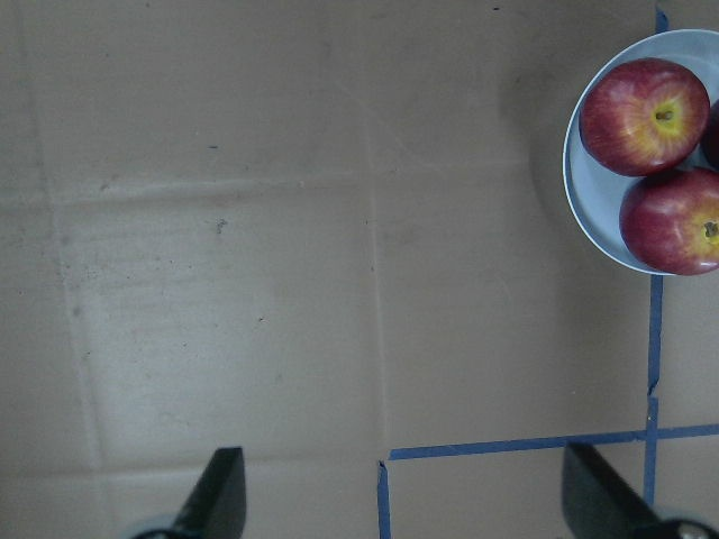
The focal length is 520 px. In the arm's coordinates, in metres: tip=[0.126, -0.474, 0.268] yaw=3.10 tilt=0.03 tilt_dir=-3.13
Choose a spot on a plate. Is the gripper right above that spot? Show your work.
Plate: pixel (595, 190)
Going straight down, the gripper lands at: (370, 307)
Gap right in the image ≈ 0.177 m
Gap up in the image ≈ 0.090 m
Image right, in the arm's axes = (cos(yaw), sin(yaw)) = (cos(3.10), sin(3.10)) = (-0.999, 0.042)
Image up, in the arm's axes = (-sin(yaw), cos(yaw)) = (-0.042, -0.999)
Move = gap right · image right + gap up · image up = 0.177 · (-0.999, 0.042) + 0.090 · (-0.042, -0.999) = (-0.181, -0.082) m
Goal = tip + move = (0.126, -0.474) + (-0.181, -0.082) = (-0.055, -0.556) m
Length of the move = √((-0.181)² + (-0.082)²) = 0.199 m
Lined up (within 0.02 m)? 0.199 ≥ 0.02, so no
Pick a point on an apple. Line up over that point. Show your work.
Apple: pixel (645, 115)
Going straight down, the gripper lands at: (370, 307)
Gap right in the image ≈ 0.180 m
Gap up in the image ≈ 0.136 m
Image right, in the arm's axes = (cos(yaw), sin(yaw)) = (cos(3.10), sin(3.10)) = (-0.999, 0.042)
Image up, in the arm's axes = (-sin(yaw), cos(yaw)) = (-0.042, -0.999)
Move = gap right · image right + gap up · image up = 0.180 · (-0.999, 0.042) + 0.136 · (-0.042, -0.999) = (-0.186, -0.128) m
Goal = tip + move = (0.126, -0.474) + (-0.186, -0.128) = (-0.060, -0.602) m
Length of the move = √((-0.186)² + (-0.128)²) = 0.226 m
Lined up already (within 0.02 m)? 0.226 ≥ 0.02, so no
